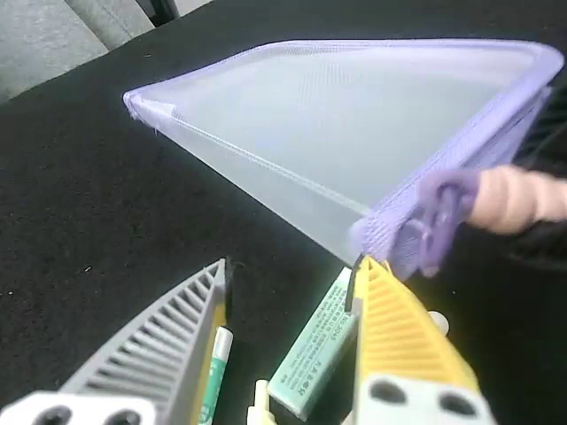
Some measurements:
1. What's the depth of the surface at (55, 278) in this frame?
around 9.2 inches
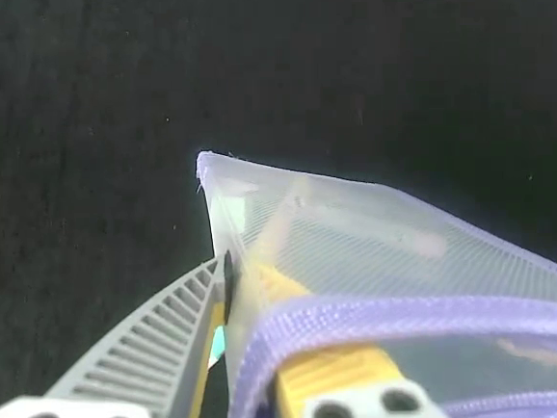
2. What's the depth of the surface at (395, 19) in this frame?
around 11.8 inches
